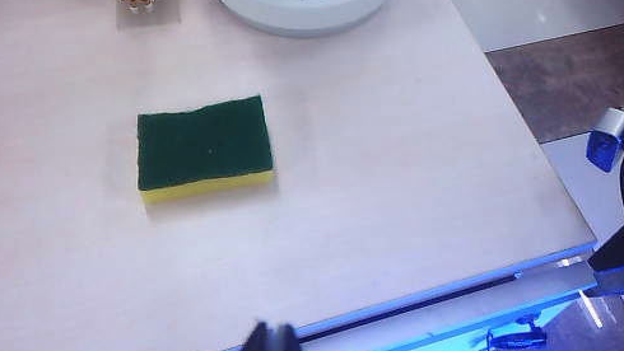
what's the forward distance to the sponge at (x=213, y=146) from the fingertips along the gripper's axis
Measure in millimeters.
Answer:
Looks like 316 mm.
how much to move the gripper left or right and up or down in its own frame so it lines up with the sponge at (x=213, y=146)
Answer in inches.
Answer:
It's 3.4 in left and 7.0 in down.
